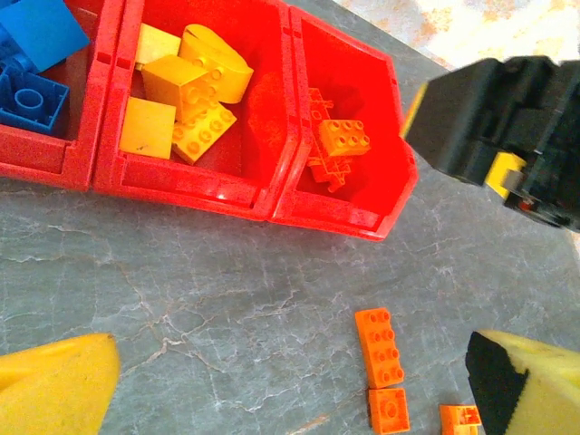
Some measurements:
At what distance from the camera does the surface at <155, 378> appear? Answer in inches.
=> 8.7in.
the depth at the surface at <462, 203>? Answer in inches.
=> 18.8in.
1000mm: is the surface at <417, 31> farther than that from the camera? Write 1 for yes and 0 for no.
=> 0
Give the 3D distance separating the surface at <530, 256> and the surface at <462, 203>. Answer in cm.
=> 15.3cm.
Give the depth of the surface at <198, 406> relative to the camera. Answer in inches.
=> 9.0in.
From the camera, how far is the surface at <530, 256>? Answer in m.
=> 0.524m.
